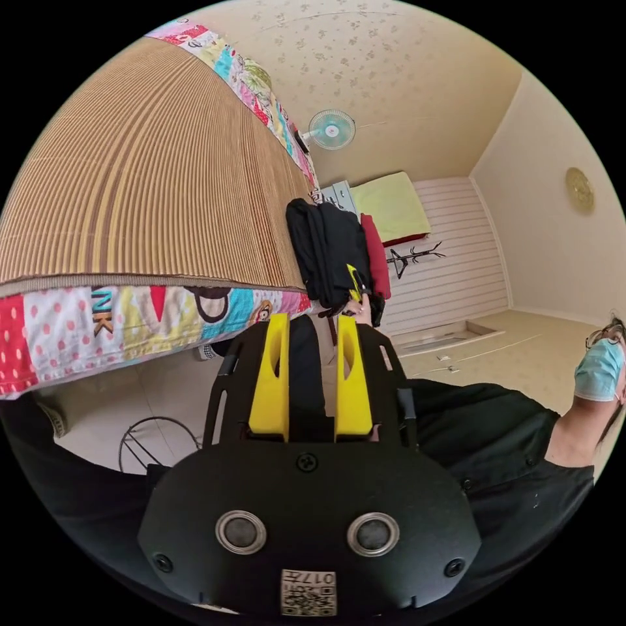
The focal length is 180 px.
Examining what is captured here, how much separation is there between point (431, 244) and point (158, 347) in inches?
116.63

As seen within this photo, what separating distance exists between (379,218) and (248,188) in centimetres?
222.7

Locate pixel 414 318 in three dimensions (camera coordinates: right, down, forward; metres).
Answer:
(1.485, -0.013, 2.562)

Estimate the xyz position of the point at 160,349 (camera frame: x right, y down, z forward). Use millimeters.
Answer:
(-209, 40, 193)

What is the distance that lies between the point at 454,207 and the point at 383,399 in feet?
10.82

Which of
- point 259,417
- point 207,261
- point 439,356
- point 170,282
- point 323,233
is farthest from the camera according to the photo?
point 439,356

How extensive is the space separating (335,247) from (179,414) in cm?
99.0

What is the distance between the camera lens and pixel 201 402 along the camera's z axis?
30.66 inches

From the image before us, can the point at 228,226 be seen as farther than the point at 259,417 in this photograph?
Yes

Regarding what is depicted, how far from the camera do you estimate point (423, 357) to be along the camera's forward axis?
64.68 inches

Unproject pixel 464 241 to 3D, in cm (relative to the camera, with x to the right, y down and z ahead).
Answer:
(218.1, -114.2, 204.3)

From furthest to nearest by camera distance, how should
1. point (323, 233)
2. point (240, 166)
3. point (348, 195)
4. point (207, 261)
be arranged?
point (348, 195)
point (323, 233)
point (240, 166)
point (207, 261)

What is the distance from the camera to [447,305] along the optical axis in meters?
2.34

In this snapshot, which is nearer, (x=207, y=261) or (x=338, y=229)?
(x=207, y=261)

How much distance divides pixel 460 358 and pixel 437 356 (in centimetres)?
24.1

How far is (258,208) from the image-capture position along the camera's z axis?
1.413ft

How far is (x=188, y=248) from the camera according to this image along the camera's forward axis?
0.22 m

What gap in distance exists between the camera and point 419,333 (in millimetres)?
2600

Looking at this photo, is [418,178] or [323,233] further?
[418,178]

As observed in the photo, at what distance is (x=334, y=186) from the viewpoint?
205.6 centimetres

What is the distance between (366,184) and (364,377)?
2.81 m

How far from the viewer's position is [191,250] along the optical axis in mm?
223

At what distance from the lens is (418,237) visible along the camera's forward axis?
2170 millimetres
